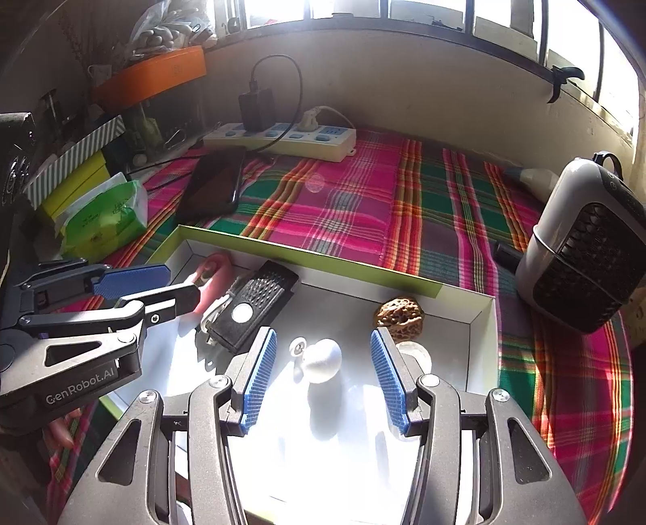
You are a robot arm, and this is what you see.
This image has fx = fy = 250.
Depth to point (x=319, y=329), please. In inches, please. Format: JSON Answer: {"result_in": 6.2}
Distance from point (x=328, y=204) to point (x=111, y=325), in inches? Format: JSON Answer: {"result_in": 8.3}
Let me know the depth of point (x=435, y=393). In inches, please. Format: JSON Answer: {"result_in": 2.7}
Give me the depth of point (x=226, y=264). In inches, please. Format: JSON Answer: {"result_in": 6.9}
What is the depth value of point (x=296, y=76), in inches? Format: JSON Answer: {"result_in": 14.0}
How far away from the viewer does point (x=111, y=325) sit, in inches? Format: JSON Answer: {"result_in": 3.0}
